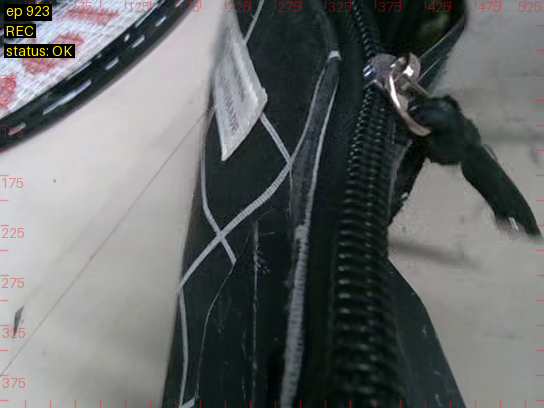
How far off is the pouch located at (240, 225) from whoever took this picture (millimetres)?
Approx. 117 mm.
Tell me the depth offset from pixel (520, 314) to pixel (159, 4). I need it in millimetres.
Approx. 194 mm.
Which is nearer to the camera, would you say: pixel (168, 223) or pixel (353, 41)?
Pixel (353, 41).
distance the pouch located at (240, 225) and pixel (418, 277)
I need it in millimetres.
Approx. 59 mm.
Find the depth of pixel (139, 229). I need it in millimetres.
Approx. 194 mm.
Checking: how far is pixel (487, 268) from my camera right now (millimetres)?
Approx. 124 mm.
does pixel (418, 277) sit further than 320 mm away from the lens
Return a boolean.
False
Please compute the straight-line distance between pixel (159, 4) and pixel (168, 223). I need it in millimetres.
Approx. 204 mm.
